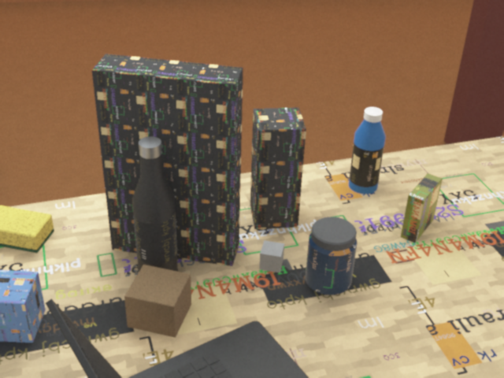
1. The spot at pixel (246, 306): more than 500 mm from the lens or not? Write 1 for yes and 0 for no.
1
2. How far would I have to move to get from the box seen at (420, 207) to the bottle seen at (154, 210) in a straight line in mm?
approx 424 mm
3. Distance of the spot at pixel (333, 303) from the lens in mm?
Roughly 1033 mm.
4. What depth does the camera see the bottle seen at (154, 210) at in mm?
I'd estimate 977 mm.
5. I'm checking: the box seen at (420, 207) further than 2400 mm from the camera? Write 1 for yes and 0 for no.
0
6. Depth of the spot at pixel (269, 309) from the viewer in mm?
The camera is 1019 mm from the spot at pixel (269, 309).
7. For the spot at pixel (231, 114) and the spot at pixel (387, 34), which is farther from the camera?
the spot at pixel (387, 34)
